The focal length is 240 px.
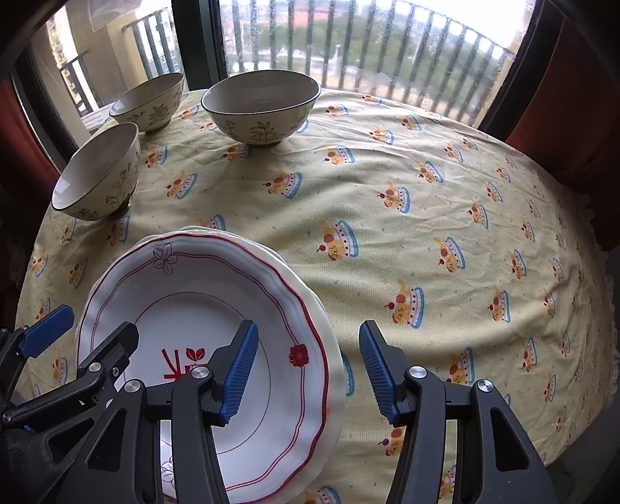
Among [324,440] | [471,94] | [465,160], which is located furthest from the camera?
[471,94]

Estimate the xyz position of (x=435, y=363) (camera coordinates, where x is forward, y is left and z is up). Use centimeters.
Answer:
(16.7, -10.6, -8.1)

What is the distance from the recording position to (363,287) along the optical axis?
0.189 metres

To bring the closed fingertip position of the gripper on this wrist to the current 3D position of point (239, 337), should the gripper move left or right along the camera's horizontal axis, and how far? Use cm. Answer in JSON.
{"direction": "left", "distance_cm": 3.2}

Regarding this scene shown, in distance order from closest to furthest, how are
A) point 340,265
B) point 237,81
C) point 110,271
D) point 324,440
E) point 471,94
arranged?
point 324,440, point 110,271, point 340,265, point 237,81, point 471,94

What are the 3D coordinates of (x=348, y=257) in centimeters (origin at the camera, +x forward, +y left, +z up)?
(20.0, -3.4, 0.7)

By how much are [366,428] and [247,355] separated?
11.9 centimetres

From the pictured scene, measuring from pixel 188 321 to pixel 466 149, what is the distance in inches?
17.10

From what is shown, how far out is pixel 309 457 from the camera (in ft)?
0.313

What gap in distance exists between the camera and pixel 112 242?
0.194 metres

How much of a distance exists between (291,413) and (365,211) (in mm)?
185

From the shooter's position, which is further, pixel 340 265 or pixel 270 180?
pixel 270 180

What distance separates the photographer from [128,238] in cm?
19.5

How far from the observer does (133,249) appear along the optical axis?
0.136 meters

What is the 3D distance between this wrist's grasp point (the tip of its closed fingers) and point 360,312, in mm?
67

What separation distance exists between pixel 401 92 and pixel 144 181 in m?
2.118

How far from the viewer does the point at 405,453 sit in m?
0.045

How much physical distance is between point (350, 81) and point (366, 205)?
1.978 metres

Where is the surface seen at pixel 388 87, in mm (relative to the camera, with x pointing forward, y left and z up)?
(1499, -675, 1492)

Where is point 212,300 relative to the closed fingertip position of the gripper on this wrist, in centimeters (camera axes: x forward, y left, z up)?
(1.9, 6.4, 1.4)

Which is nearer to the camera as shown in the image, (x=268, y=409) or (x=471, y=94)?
(x=268, y=409)

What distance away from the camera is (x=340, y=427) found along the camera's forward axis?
0.370 feet

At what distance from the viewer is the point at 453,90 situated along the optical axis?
1.321 metres

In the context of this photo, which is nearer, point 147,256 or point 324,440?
point 324,440

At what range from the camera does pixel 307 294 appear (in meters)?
0.143

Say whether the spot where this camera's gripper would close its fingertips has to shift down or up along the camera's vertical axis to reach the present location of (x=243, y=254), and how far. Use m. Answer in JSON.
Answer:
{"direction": "up", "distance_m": 0.043}

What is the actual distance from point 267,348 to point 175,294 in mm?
76
